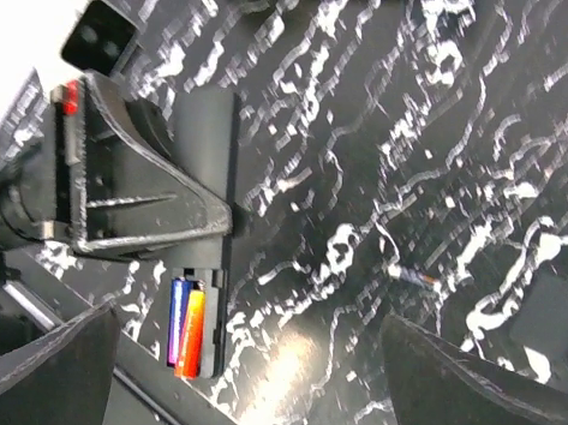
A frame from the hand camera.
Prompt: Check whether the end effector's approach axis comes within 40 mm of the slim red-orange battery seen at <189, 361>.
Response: No.

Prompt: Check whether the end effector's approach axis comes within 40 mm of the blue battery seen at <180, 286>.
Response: No.

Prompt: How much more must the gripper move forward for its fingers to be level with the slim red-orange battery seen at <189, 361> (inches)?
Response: 1.3 in.

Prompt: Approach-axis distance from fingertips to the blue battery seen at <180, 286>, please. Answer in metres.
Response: 0.069 m.

